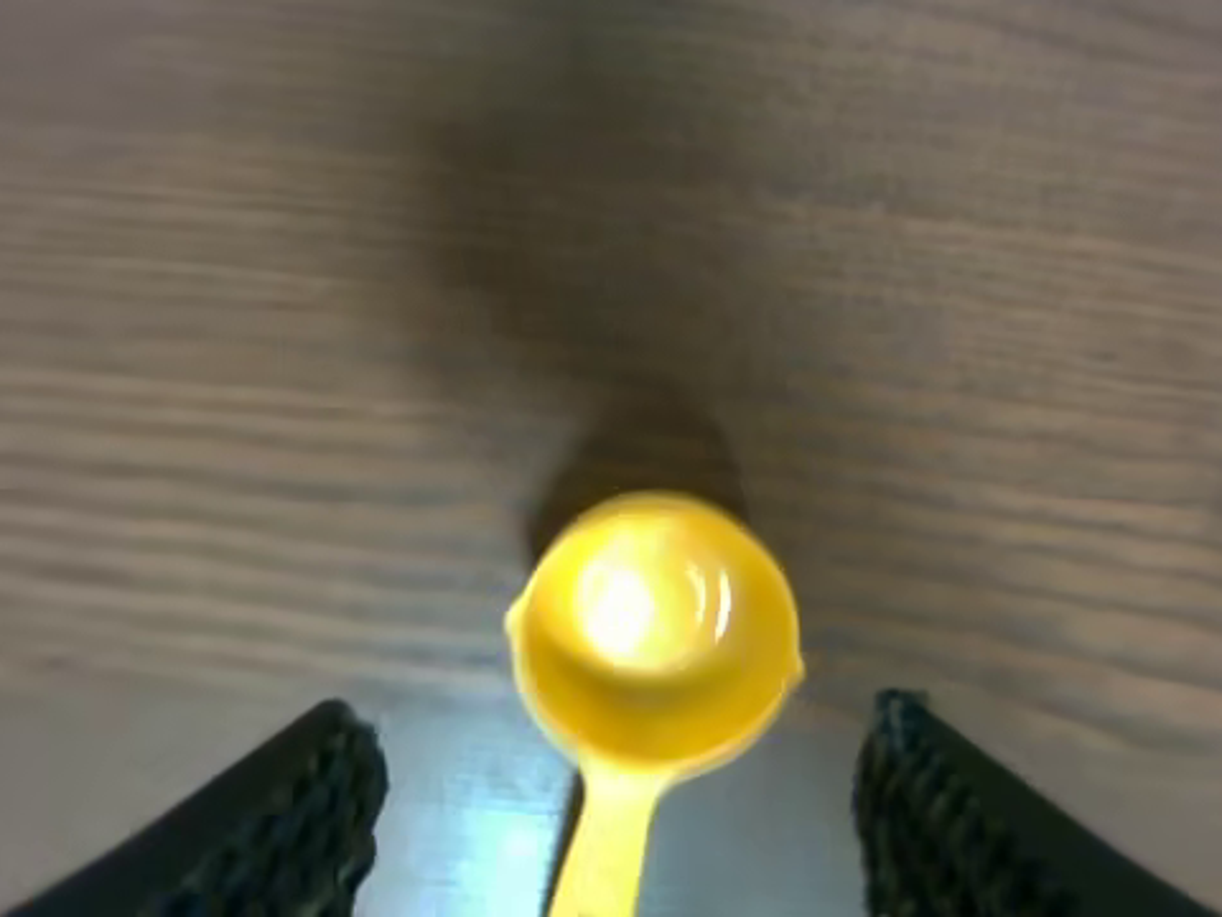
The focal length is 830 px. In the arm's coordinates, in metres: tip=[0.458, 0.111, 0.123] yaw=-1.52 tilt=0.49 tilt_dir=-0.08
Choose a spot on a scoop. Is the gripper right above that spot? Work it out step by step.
Scoop: at (653, 632)
Spot straight below the gripper: (590, 613)
Gap right in the image ≈ 0.016 m
Gap up in the image ≈ -0.006 m
Image right, in the arm's axes = (cos(yaw), sin(yaw)) = (cos(-1.52), sin(-1.52)) = (0.051, -0.999)
Image up, in the arm's axes = (-sin(yaw), cos(yaw)) = (0.999, 0.051)
Move = gap right × image right + gap up × image up = 0.016 × (0.051, -0.999) + (-0.006) × (0.999, 0.051) = (-0.005, -0.016) m
Goal = tip + move = (0.458, 0.111) + (-0.005, -0.016) = (0.453, 0.095) m
Distance to move = √((-0.005)² + (-0.016)²) = 0.017 m
Lined up (within 0.02 m)? 0.017 < 0.02, so yes
